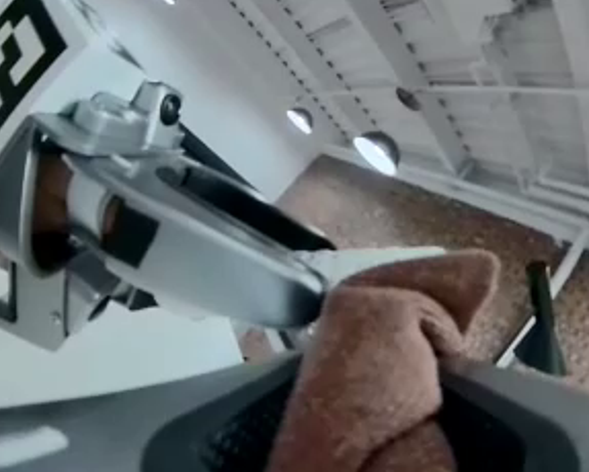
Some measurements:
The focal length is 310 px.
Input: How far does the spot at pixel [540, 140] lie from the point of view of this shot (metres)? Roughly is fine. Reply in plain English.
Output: The distance between the lens and the spot at pixel [540, 140] is 2.17 metres.
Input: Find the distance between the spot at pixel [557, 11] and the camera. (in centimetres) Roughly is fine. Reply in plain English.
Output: The distance from the camera to the spot at pixel [557, 11] is 100 centimetres.
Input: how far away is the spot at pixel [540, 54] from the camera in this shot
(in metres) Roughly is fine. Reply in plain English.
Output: The range from the camera to the spot at pixel [540, 54] is 1.51 metres.
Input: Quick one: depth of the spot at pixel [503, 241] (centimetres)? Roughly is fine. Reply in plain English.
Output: From the viewpoint of this photo, the spot at pixel [503, 241] is 263 centimetres away.
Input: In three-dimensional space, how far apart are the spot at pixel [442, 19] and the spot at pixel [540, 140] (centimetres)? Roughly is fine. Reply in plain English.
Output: The vector from the spot at pixel [442, 19] to the spot at pixel [540, 140] has a length of 147 centimetres.
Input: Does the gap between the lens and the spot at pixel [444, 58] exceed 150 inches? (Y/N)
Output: N
